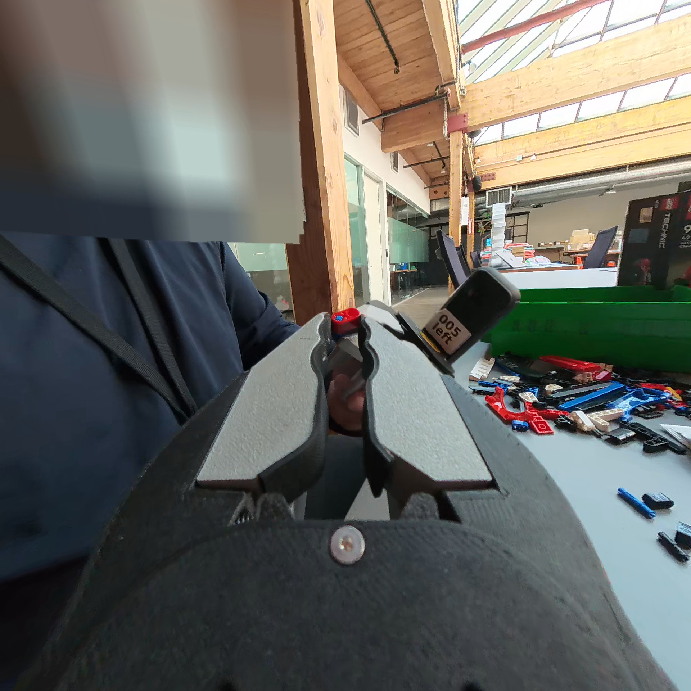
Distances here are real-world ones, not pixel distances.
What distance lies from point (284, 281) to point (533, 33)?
5282 millimetres

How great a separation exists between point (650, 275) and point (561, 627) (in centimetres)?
76.2

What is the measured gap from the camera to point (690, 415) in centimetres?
30.8

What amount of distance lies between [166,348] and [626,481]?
1.334ft

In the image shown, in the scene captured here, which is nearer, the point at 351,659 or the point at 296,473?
the point at 351,659

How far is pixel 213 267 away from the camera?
34.3 centimetres

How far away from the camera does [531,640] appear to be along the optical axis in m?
0.040

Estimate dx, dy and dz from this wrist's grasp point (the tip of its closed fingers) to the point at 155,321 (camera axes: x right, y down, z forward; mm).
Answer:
(-172, -8, 110)

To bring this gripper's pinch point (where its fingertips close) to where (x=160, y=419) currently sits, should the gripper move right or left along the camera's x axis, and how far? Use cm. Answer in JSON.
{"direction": "left", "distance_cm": 15.2}

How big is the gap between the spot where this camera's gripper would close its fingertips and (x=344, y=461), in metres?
0.200

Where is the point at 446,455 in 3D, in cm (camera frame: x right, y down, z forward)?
(2.4, 2.6, 7.0)

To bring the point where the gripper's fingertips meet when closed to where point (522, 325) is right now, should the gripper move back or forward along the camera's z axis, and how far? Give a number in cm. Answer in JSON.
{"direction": "forward", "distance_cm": 34.5}

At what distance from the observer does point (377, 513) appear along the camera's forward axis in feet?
0.742

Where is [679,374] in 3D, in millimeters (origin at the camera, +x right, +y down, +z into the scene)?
(470, 41, 408)

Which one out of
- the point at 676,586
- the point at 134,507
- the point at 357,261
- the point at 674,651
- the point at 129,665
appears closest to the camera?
the point at 129,665

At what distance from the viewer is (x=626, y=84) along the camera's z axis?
148.54 inches

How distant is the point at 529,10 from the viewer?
3979mm

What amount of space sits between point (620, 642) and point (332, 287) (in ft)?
3.122

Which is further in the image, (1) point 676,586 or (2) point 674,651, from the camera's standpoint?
(1) point 676,586

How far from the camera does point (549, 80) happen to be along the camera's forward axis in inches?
159.02

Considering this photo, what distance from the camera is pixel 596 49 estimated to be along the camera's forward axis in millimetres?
3790

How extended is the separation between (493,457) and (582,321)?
0.510m

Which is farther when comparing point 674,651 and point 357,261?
point 357,261

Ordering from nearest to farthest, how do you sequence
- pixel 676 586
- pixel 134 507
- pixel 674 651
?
pixel 134 507, pixel 674 651, pixel 676 586

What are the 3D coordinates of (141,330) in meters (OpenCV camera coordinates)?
(-0.175, -0.013, 0.250)

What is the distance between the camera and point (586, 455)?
26.9 centimetres

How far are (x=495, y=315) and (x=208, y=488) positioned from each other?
24.5cm
